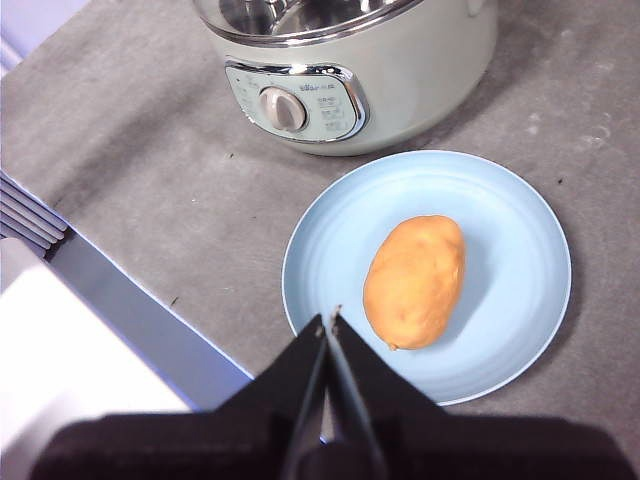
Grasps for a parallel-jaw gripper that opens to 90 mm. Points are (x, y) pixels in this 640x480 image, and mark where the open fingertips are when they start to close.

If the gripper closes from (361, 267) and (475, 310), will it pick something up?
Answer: Yes

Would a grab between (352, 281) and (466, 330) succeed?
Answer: Yes

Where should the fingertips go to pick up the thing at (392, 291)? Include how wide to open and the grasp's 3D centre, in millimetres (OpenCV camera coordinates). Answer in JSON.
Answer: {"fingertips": [[363, 267], [474, 306]], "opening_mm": 81, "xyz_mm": [60, 32, 307]}

